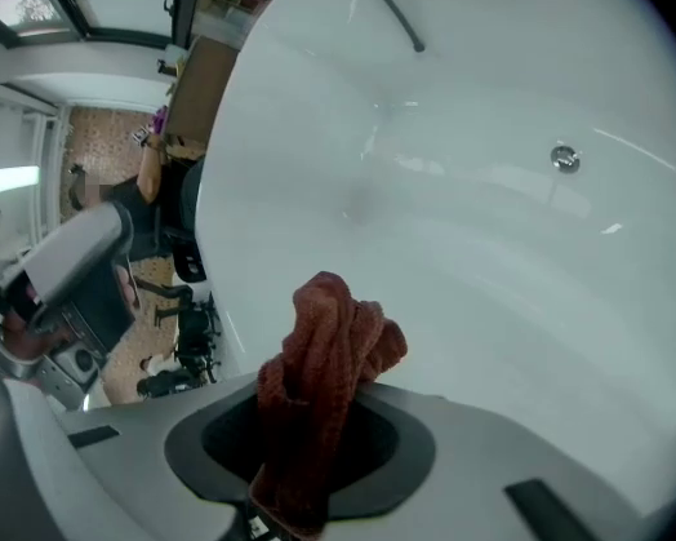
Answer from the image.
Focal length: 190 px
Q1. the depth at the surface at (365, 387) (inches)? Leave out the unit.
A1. 3.3

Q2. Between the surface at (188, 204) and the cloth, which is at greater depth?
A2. surface at (188, 204)

